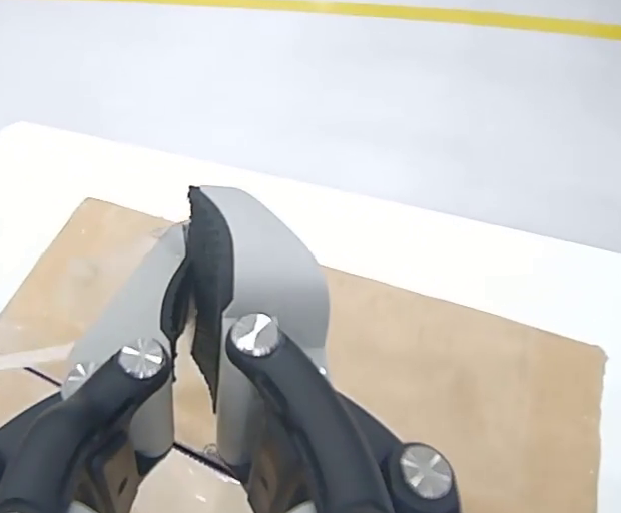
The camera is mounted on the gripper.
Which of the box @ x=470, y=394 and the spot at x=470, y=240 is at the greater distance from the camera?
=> the spot at x=470, y=240
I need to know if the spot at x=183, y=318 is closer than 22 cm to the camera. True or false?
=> true
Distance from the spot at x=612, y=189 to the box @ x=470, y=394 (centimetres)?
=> about 132.6 cm
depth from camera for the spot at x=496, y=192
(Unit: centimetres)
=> about 134.7 cm
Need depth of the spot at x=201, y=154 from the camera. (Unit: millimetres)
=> about 1439 mm
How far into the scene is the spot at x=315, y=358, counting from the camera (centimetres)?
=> about 9.4 cm
